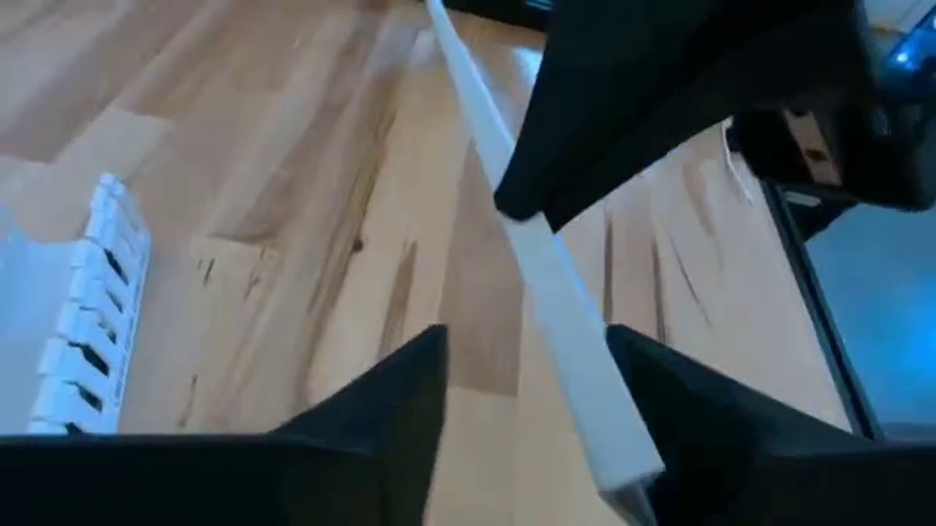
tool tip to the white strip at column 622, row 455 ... 43 millimeters
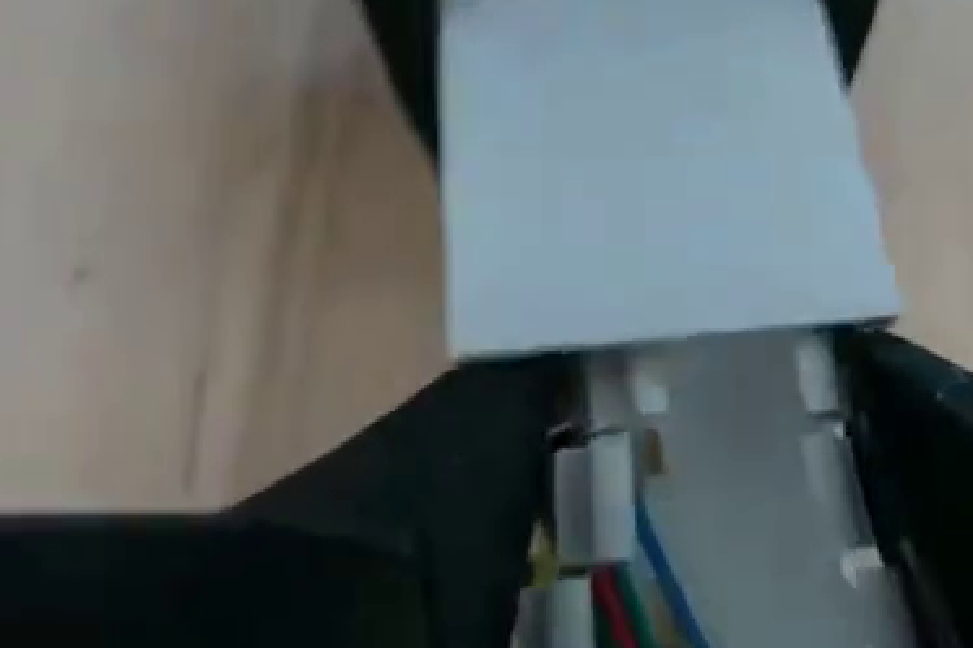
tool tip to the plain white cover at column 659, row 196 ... 35 millimeters
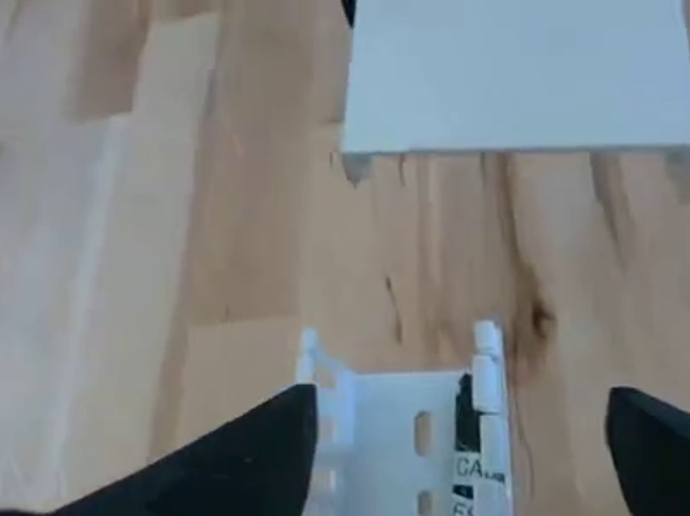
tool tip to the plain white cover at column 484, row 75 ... 62 millimeters
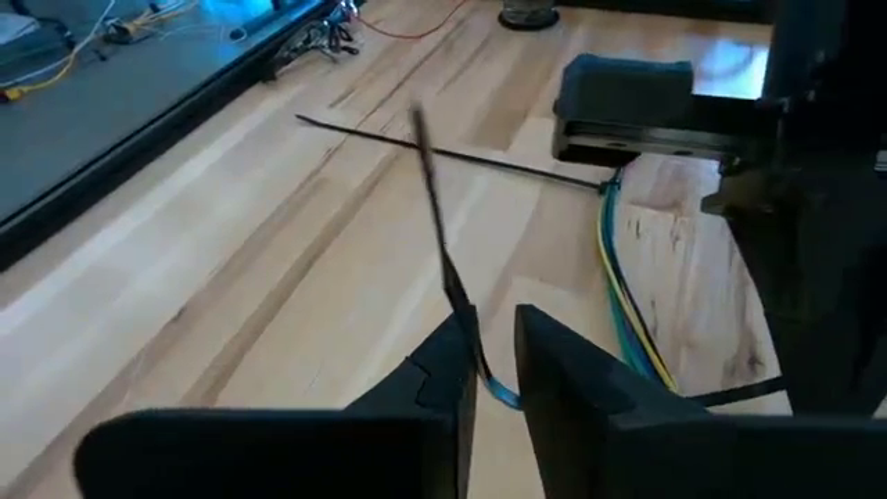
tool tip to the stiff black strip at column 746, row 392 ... 171 millimeters
